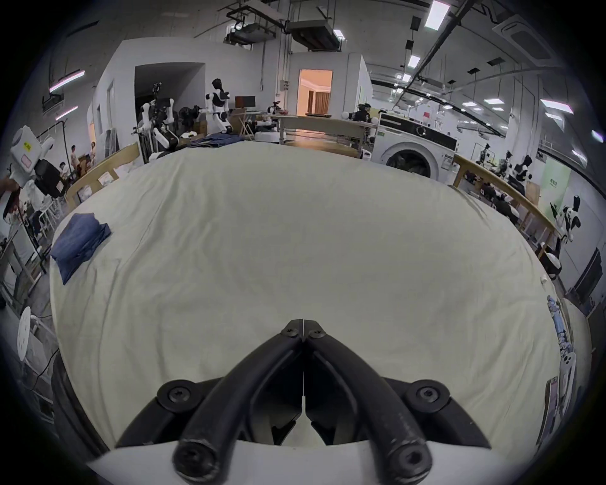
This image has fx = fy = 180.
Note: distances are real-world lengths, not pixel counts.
The distance separating the spot at pixel (177, 118) and the spot at pixel (213, 192) is roughly 485 centimeters.
Seen from the camera, the spot at pixel (231, 250) lies at a depth of 25 centimeters.
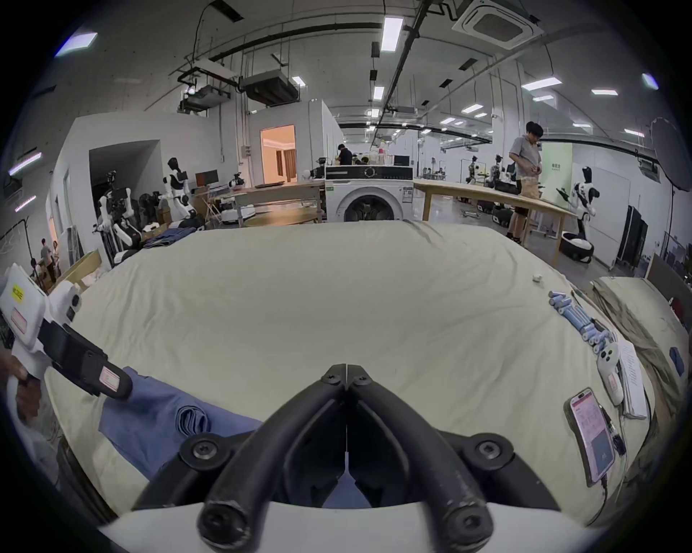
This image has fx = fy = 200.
The distance separating the spot at pixel (334, 308) and the spot at pixel (501, 154) is roughly 685 centimeters.
Seen from the camera, the spot at pixel (219, 245) lies at a depth of 73 centimeters.
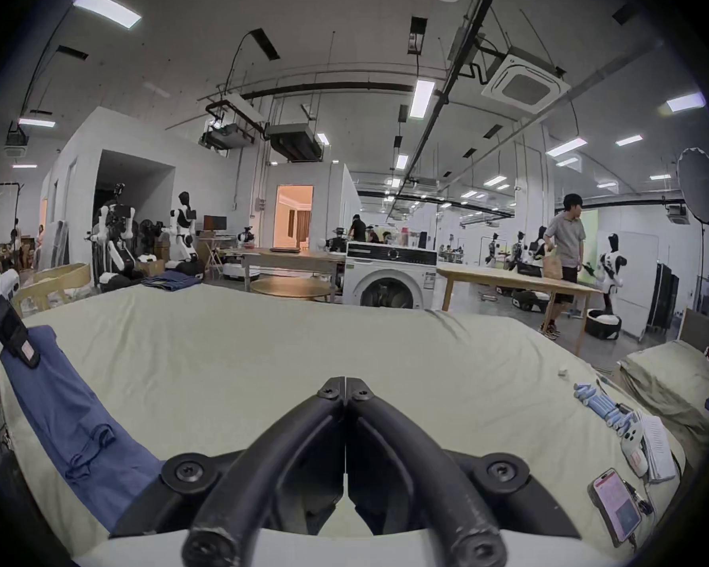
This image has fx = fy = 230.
The distance separating the spot at pixel (421, 205) and the spot at pixel (205, 157) is roughly 701 centimeters.
Seen from the camera, the spot at pixel (309, 376) lies at a depth of 44 centimeters.
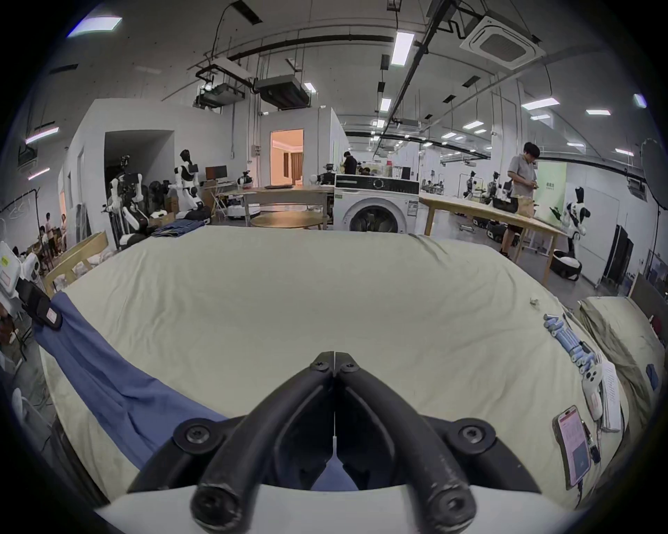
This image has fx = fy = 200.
The distance separating the spot at pixel (200, 140) and the spot at pixel (209, 183) is roughly 134 centimeters.
Seen from the camera, the spot at pixel (229, 275) lies at a depth of 50 centimeters.
